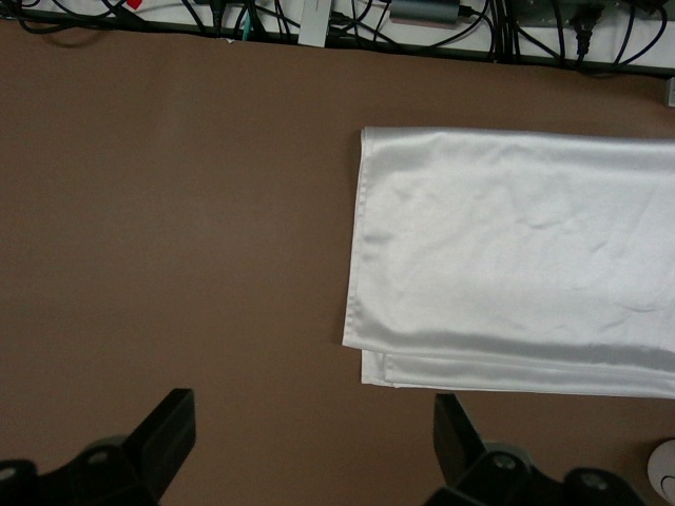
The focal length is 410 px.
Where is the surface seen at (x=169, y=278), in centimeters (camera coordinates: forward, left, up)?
(57.9, 24.4, -3.0)

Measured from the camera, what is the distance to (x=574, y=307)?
22.18 inches

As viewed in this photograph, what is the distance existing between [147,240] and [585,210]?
2.031 ft

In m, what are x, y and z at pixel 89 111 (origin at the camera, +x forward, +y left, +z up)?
(0.583, 0.362, 0.211)

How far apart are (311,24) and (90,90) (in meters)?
0.33

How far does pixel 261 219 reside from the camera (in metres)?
0.58

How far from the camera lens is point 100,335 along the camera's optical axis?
580 millimetres

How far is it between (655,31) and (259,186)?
592mm

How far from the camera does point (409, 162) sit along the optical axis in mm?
564

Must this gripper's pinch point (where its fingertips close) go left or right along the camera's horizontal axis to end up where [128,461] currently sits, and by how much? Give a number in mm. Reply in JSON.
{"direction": "left", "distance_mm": 45}

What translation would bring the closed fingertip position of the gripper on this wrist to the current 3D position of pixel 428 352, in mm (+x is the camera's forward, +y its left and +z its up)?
(397, -131, -69)

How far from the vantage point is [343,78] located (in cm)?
57.8

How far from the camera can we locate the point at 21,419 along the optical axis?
58.0 cm

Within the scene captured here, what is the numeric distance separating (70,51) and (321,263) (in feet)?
1.55

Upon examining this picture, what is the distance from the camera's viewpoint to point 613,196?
564 mm

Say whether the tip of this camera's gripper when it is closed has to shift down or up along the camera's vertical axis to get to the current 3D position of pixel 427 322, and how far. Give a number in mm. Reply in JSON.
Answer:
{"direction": "down", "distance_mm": 27}

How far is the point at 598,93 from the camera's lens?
0.57m

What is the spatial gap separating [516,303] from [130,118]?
23.85 inches

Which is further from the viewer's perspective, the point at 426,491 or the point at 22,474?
the point at 426,491

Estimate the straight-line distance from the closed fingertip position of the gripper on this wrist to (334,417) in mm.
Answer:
440

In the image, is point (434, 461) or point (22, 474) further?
point (434, 461)

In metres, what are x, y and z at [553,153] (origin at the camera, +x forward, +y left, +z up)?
(0.562, -0.294, 0.144)

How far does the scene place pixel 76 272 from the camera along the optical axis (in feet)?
1.91

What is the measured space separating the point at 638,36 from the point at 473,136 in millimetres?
274
